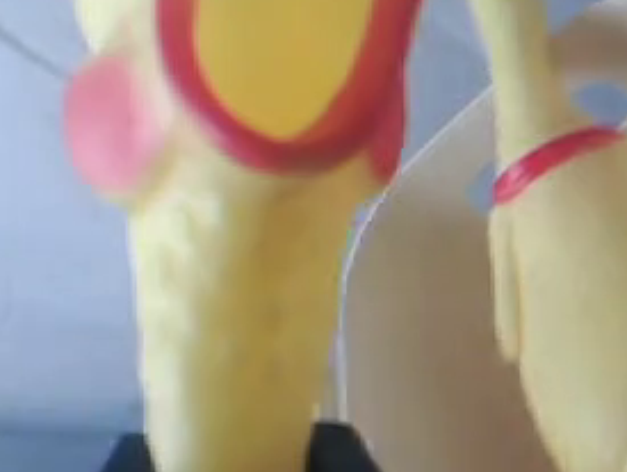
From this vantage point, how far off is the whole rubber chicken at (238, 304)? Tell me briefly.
Maybe 0.088 m.
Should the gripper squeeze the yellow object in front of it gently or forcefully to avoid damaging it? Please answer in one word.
Gently
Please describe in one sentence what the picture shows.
The picture shows a close view of yellow rubber chicken toys with red details, one of them between dark gripper tips, alongside a pale, curved container with holes.
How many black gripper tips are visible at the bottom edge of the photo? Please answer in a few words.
Two gripper tips
